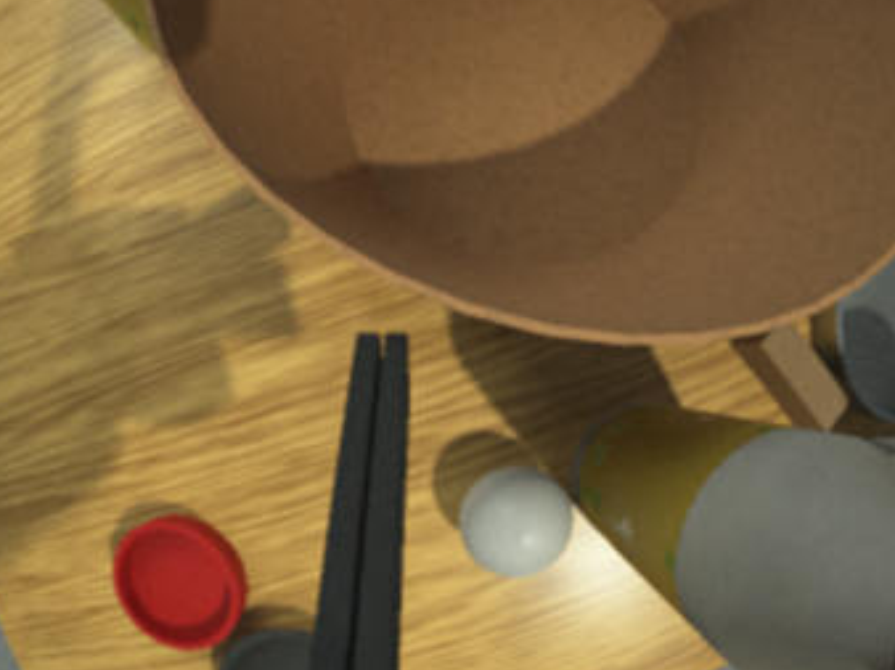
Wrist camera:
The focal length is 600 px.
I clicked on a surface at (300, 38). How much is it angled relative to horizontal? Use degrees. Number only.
71
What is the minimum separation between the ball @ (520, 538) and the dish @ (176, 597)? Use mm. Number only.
94
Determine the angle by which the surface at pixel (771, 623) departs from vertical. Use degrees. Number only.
25
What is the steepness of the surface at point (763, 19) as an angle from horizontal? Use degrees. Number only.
72
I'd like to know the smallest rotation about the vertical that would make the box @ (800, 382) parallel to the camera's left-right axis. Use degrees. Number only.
47
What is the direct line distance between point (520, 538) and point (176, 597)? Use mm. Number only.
155
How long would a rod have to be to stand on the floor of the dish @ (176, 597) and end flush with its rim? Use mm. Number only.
11
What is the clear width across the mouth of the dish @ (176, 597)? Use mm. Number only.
53
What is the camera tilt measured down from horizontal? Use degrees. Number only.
87
